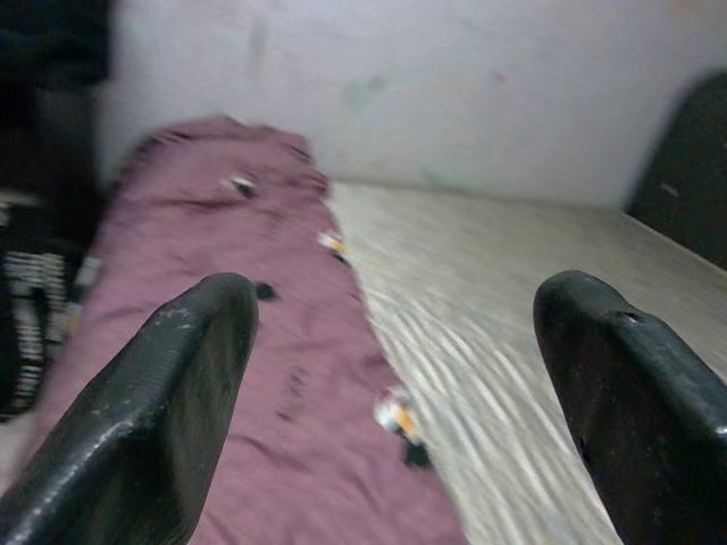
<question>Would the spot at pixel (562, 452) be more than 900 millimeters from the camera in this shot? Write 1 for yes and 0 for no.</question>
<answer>0</answer>
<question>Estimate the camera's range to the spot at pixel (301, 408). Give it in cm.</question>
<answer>Looks like 58.5 centimeters.</answer>
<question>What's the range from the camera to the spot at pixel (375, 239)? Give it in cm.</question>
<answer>About 110.8 centimeters.</answer>
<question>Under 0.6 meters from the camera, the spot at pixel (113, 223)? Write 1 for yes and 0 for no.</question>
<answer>0</answer>
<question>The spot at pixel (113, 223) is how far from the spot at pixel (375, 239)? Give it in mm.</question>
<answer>Just about 561 millimeters.</answer>
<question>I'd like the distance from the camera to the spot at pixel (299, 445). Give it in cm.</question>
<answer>Approximately 53.1 centimeters.</answer>
